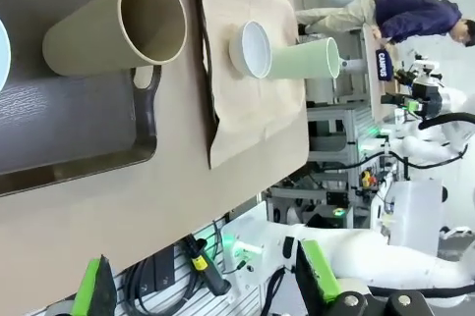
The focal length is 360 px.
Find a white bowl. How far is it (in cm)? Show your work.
Pixel: (249, 48)
Opposite edges: (250, 22), (250, 76)
Span in the image = 76 - 22 = 54 px
Real span ≈ 11.2 cm
Depth = focal length × real span / span in the image = 360 × 11.2 / 54 = 74.7 cm
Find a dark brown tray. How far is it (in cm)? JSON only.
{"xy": [54, 129], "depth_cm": 42.7}
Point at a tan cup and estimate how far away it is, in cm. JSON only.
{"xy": [118, 41], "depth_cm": 30.4}
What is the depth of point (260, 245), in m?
0.91
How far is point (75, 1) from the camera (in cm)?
44.8
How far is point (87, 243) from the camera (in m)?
0.47
